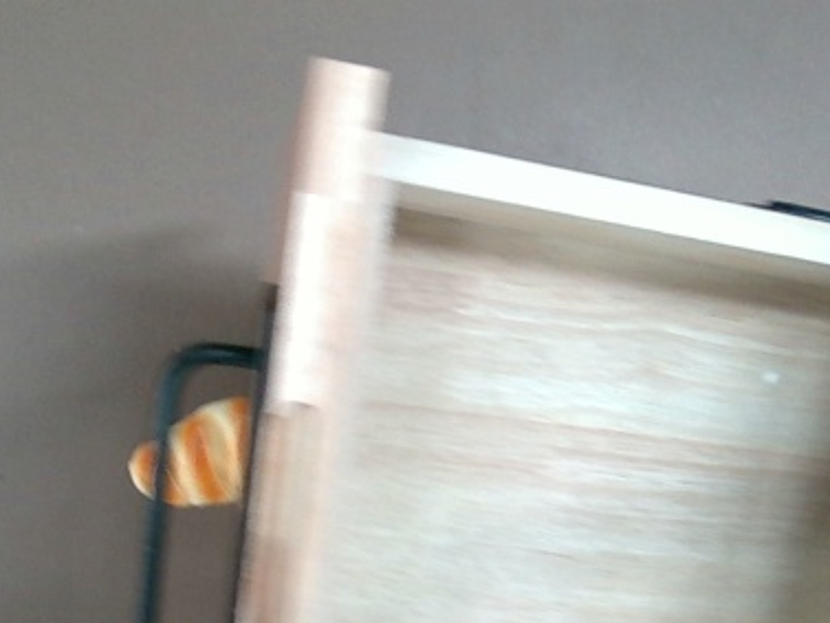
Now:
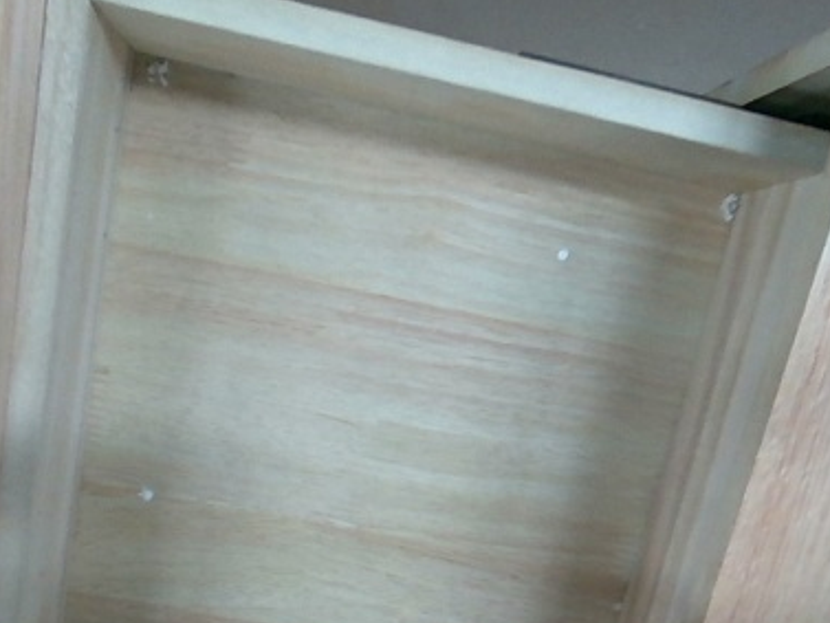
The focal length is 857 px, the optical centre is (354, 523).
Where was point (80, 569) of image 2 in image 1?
out of view
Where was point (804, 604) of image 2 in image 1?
out of view
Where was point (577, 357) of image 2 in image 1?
[781, 473]
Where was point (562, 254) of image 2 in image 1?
[769, 376]
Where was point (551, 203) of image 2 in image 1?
[761, 329]
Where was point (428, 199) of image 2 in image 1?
[647, 332]
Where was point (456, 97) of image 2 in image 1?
[722, 251]
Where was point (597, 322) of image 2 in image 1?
[799, 438]
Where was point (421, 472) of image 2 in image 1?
[634, 596]
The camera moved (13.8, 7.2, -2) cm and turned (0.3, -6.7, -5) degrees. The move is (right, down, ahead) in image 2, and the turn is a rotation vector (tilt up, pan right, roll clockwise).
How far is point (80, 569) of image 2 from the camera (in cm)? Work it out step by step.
Match in image 1: out of view, so can't triangulate
Depth by eye ≈ 40.0 cm
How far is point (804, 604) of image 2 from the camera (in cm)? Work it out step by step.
Match in image 1: out of view, so can't triangulate
Depth by eye ≈ 28.4 cm
